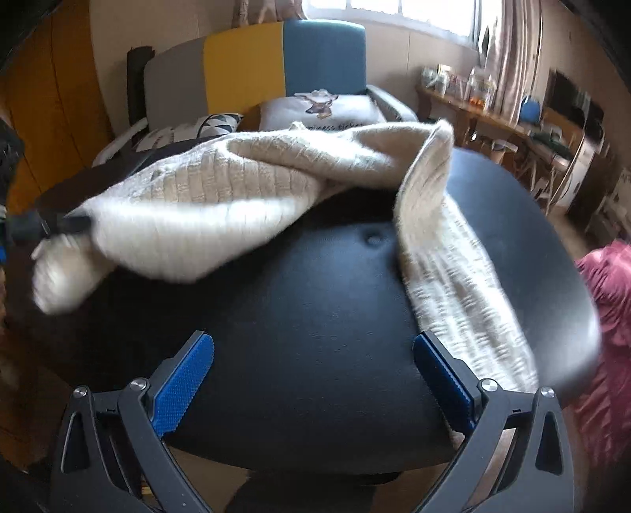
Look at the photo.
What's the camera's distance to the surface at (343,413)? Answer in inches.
5.2 inches
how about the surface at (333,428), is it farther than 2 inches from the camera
Yes
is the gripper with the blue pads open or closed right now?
it's open, with a wide gap between the two blue-padded fingers.
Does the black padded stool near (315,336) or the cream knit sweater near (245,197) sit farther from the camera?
The cream knit sweater
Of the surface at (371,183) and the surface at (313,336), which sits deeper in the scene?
The surface at (371,183)
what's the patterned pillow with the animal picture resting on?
it's resting on the seat with the grey, yellow and blue backrest.
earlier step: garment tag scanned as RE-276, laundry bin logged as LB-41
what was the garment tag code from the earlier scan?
the garment tag was scanned as RE-276.
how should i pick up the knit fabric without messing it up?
pinch a good fold of it gently and lift slowly so the knit doesn't snag or stretch.
